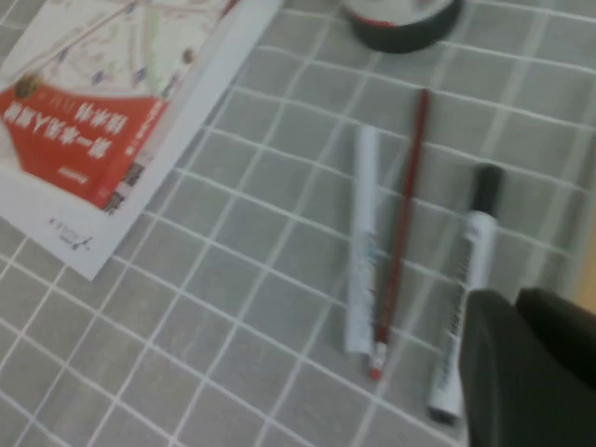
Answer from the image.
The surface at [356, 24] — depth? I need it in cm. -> 39.5
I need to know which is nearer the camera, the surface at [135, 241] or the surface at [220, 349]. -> surface at [220, 349]
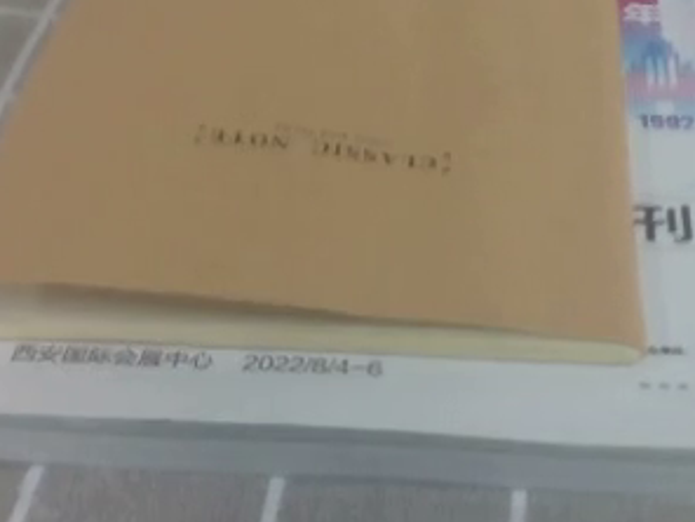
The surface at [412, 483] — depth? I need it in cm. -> 27.2
